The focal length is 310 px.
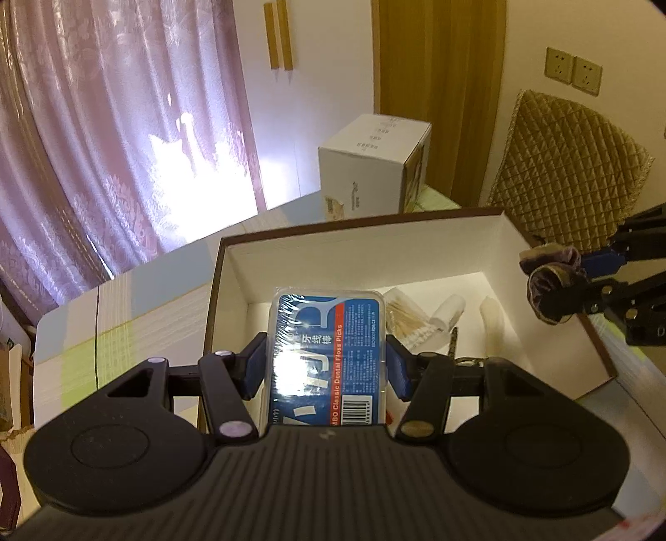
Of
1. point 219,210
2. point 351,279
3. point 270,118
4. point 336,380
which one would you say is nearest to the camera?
point 336,380

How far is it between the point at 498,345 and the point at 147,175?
136.2cm

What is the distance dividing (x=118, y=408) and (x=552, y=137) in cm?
94.9

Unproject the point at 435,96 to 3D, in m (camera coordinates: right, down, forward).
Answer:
(0.249, -0.393, 0.615)

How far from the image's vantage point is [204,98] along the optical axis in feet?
3.51

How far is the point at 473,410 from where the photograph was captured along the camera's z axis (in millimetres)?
282

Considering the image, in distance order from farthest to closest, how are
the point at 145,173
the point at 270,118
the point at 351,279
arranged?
the point at 145,173 → the point at 270,118 → the point at 351,279

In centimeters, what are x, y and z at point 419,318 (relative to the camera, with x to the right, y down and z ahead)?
(10.7, 6.2, 35.1)

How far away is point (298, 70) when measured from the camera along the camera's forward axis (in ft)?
2.38

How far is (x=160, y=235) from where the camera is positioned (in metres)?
1.34

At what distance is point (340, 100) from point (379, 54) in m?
0.18

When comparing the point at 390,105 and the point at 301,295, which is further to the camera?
the point at 390,105

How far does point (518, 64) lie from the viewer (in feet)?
2.10

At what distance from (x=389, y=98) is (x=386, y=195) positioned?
0.27m

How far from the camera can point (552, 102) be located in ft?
1.90

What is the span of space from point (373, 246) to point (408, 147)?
17.9cm

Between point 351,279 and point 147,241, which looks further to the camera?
point 147,241

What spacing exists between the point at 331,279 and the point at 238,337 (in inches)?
5.36

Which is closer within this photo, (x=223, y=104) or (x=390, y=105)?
(x=390, y=105)

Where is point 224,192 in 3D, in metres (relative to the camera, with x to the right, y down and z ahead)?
(-0.493, -0.347, 1.397)

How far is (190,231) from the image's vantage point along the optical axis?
4.665 ft

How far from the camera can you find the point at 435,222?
348mm

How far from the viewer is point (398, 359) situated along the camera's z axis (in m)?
0.12
